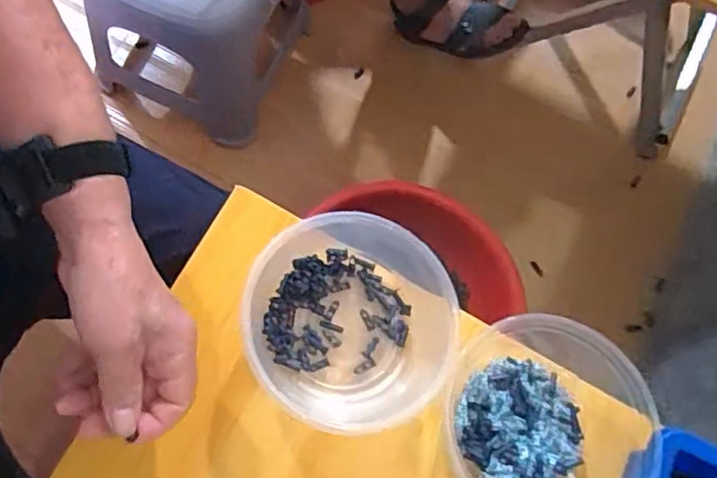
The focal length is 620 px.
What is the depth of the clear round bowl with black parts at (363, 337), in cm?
44.2
